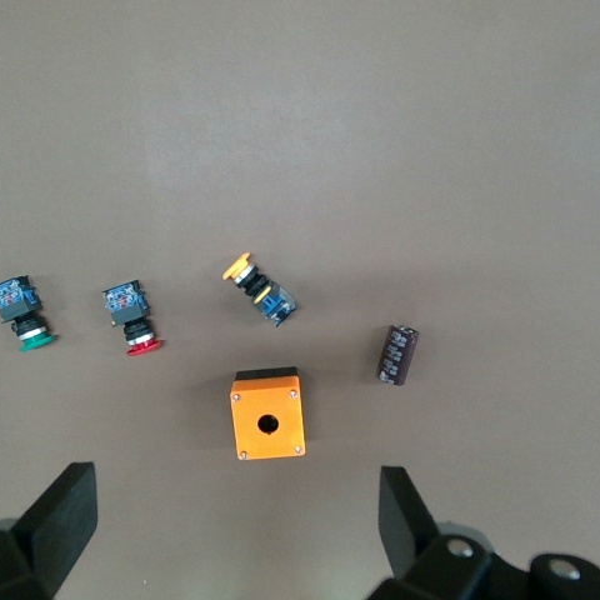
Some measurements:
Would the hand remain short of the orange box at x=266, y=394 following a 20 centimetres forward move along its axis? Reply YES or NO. YES
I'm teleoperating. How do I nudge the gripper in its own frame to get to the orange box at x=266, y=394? right 0.6 centimetres / down 7.3 centimetres / forward 32.7 centimetres
